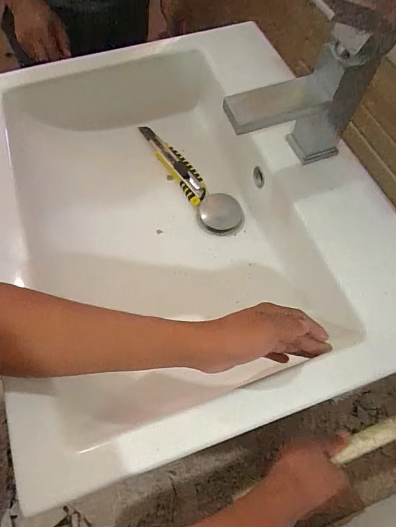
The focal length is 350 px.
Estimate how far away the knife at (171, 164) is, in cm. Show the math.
Opposite edges: (141, 126), (199, 205)
Actual size across the view ≈ 15.9 cm
Apparent size = √((199 - 141)² + (205 - 126)²) = 98 px
Distance = focal length · actual size / apparent size = 350 · 15.9 / 98 = 56.8 cm
